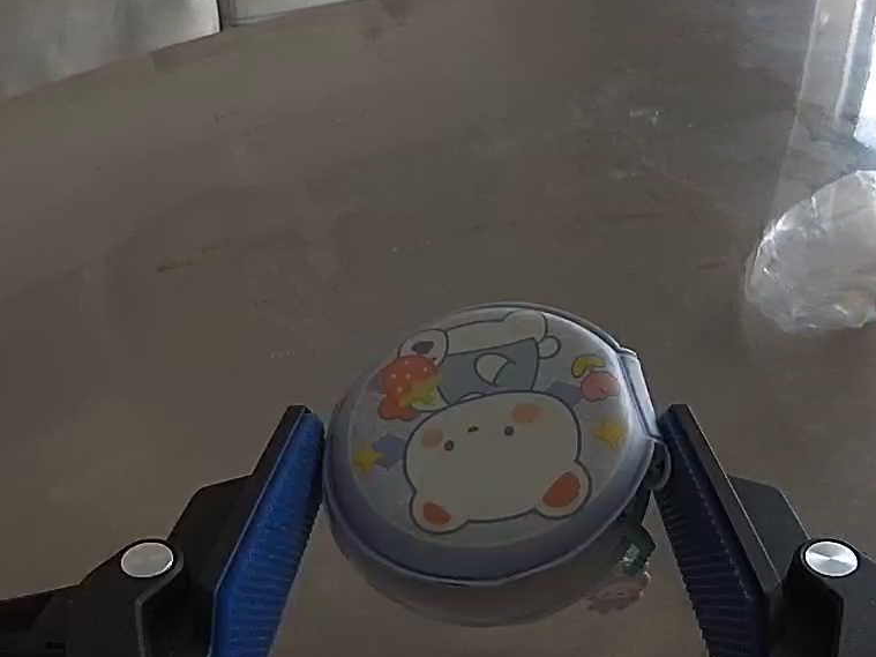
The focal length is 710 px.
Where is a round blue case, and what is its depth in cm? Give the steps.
Pixel: (480, 475)
Endpoints: (328, 507), (655, 425)
Size in pixels = sqrt((655 - 328)^2 + (507 - 425)^2) = 337 px
Actual size: about 5.3 cm
Depth = focal length * actual size / size in pixels = 710 * 5.3 / 337 = 11.2 cm
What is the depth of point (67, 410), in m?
0.228
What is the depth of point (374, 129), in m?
0.403
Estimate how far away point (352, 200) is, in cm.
34.1
